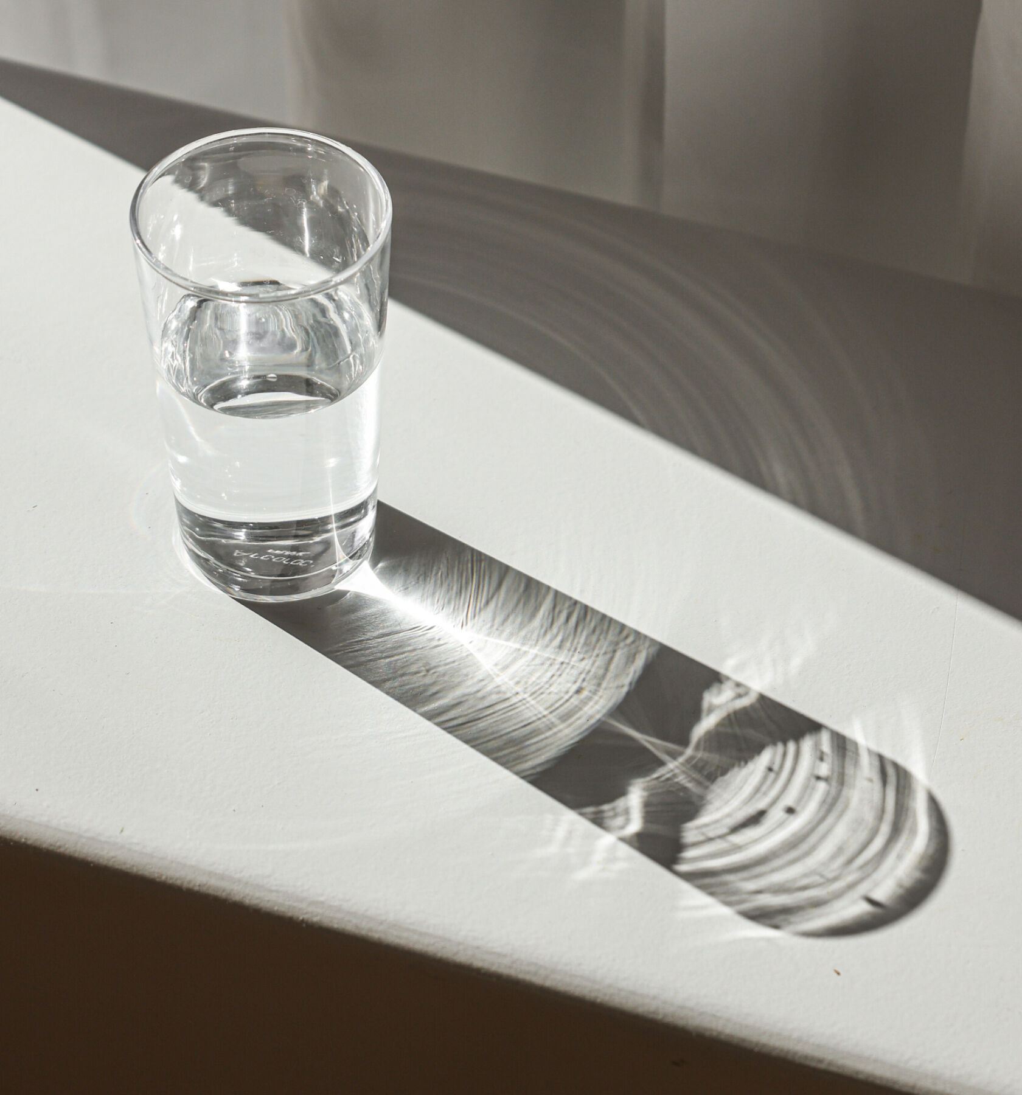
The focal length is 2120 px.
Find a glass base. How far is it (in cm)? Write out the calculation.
Location: (278, 552)
Endpoints: (188, 556), (370, 547)
Size in pixels = sqrt((370 - 188)^2 + (556 - 547)^2) = 182 px
Actual size ≈ 5.9 cm
Depth = focal length * actual size / size in pixels = 2120 * 5.9 / 182 = 68.7 cm
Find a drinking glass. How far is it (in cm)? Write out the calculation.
Location: (269, 353)
Endpoints: (255, 129), (281, 599)
Size in pixels = sqrt((281 - 255)^2 + (599 - 129)^2) = 471 px
Actual size ≈ 15.2 cm
Depth = focal length * actual size / size in pixels = 2120 * 15.2 / 471 = 68.4 cm
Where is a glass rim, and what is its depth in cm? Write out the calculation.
Location: (277, 292)
Endpoints: (128, 222), (391, 216)
Size in pixels = sqrt((391 - 128)^2 + (222 - 216)^2) = 263 px
Actual size ≈ 7.8 cm
Depth = focal length * actual size / size in pixels = 2120 * 7.8 / 263 = 62.9 cm
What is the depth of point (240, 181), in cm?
71.2
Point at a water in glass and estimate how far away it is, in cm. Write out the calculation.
Location: (272, 437)
Endpoints: (269, 286), (280, 597)
Size in pixels = sqrt((280 - 269)^2 + (597 - 286)^2) = 311 px
Actual size ≈ 9.9 cm
Depth = focal length * actual size / size in pixels = 2120 * 9.9 / 311 = 67.5 cm
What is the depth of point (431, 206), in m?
0.840
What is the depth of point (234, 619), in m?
0.691
